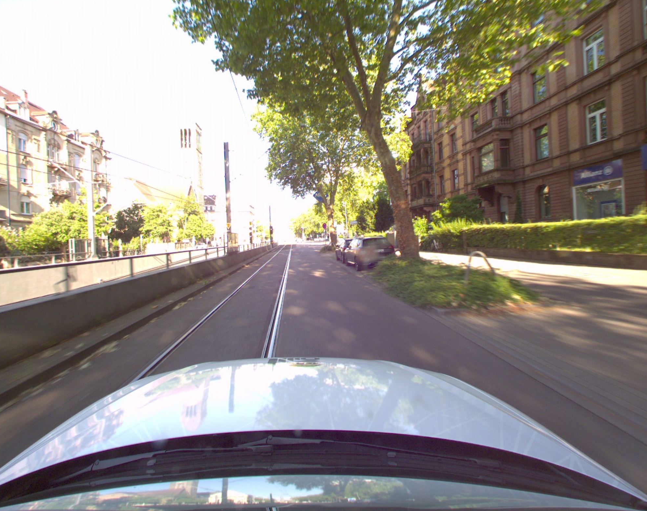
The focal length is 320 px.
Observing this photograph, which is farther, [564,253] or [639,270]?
[564,253]

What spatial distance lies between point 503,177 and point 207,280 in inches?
880

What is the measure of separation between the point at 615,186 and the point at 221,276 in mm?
20504

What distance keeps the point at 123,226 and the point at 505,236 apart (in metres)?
71.2

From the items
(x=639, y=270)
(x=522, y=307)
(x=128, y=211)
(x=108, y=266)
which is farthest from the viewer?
(x=128, y=211)

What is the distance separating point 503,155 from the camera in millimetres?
27488

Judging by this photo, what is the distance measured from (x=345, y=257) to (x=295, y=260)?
447cm

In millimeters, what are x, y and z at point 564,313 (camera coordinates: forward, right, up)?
(5860, 3981, -934)

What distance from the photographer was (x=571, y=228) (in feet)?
40.9

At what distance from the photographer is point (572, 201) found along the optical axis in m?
19.9

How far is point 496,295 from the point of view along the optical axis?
6716 millimetres

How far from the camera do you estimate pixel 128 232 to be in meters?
64.8

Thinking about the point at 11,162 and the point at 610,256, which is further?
the point at 11,162

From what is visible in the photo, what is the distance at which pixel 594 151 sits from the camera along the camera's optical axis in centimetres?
1827

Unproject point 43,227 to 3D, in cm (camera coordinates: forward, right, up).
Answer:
(2915, -2856, 270)

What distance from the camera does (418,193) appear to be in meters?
38.5

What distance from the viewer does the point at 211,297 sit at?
828cm

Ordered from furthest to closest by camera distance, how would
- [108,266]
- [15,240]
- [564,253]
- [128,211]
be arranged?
[128,211] → [15,240] → [108,266] → [564,253]

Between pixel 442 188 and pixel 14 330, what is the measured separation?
37157mm

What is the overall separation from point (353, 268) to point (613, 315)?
10124 millimetres

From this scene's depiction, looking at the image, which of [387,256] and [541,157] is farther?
[541,157]

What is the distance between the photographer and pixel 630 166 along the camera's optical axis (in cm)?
1639

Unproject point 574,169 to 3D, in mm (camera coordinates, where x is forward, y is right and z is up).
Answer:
(19498, 14106, 4881)
